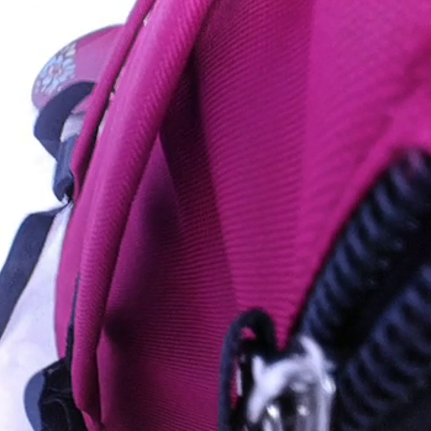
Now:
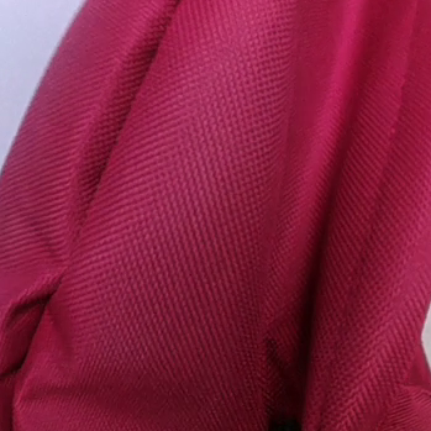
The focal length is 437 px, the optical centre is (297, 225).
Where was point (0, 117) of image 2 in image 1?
out of view
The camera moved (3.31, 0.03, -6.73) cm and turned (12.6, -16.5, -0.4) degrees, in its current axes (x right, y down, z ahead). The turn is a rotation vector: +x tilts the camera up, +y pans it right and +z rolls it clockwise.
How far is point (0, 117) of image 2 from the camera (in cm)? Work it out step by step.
Same point in image 1: out of view, so can't triangulate
Estimated depth ≈ 46.4 cm
